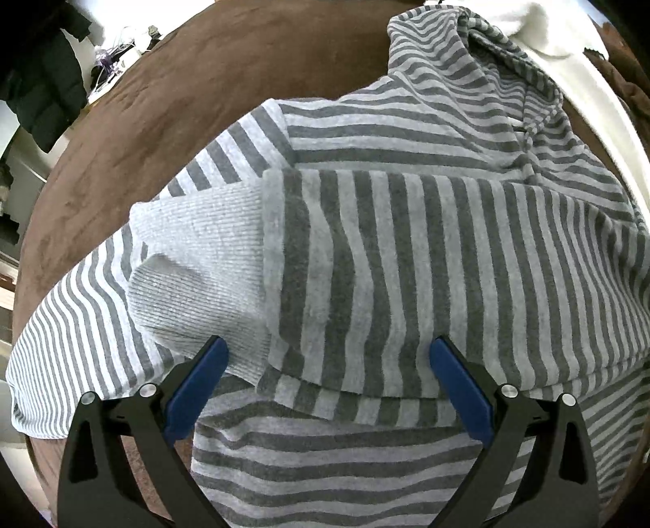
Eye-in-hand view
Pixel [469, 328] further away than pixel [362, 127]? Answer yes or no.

No.

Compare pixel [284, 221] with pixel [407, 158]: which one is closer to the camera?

Pixel [284, 221].

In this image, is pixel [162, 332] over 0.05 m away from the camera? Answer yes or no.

Yes.

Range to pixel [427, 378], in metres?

~0.098 m.

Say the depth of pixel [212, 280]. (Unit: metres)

~0.102 m.

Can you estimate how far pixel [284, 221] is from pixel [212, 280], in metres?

~0.041 m.

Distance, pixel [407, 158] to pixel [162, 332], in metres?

~0.161 m.

